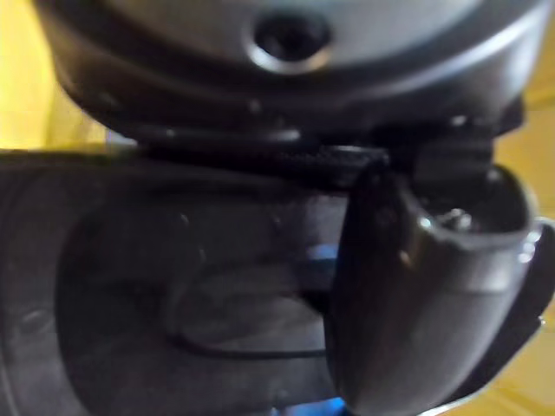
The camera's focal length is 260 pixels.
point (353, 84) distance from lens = 42 millimeters
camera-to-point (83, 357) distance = 66 millimeters
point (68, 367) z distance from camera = 65 millimeters
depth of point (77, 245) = 61 millimeters
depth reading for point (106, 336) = 68 millimeters
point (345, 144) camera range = 52 millimeters
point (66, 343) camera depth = 64 millimeters
